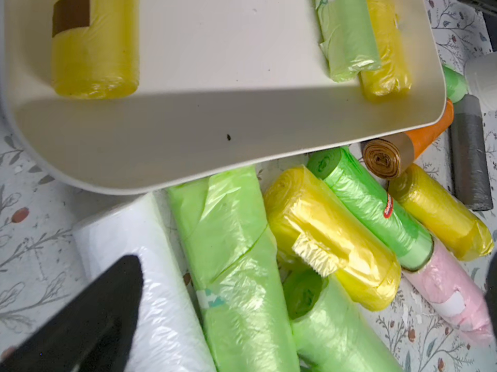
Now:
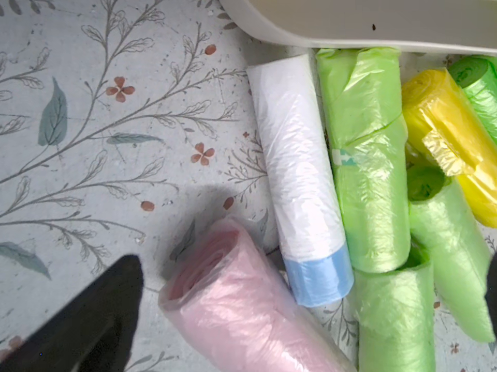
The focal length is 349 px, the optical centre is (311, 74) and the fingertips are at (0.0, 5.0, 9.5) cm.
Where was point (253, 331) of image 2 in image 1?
out of view
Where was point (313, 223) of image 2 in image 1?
out of view
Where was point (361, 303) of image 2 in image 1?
out of view
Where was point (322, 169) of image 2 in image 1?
[183, 326]
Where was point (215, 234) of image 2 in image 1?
out of view
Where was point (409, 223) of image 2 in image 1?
[294, 346]
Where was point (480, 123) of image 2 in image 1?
[345, 209]
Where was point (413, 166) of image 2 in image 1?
[291, 273]
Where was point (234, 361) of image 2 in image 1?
out of view
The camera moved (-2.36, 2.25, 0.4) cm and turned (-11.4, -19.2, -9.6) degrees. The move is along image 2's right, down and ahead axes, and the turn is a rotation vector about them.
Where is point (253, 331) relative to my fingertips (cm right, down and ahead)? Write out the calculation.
Match in image 1: out of view, so can't triangulate
Depth: about 19.5 cm
Right of the camera: about -3.3 cm
Down from the camera: about 13.5 cm
From the fingertips = (right, down, depth) - fingertips = (-3.3, 13.5, 19.5) - (0.0, 5.0, 9.5) = (-3.3, 8.5, 10.0) cm
Is that point where the fingertips would close? no
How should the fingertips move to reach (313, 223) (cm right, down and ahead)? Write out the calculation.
Match in image 1: out of view, so can't triangulate
Depth: about 21.1 cm
Right of the camera: about 0.2 cm
Down from the camera: about 8.5 cm
From the fingertips = (right, down, depth) - fingertips = (0.2, 8.5, 21.1) - (0.0, 5.0, 9.5) = (0.2, 3.5, 11.6) cm
Is that point where the fingertips would close? no
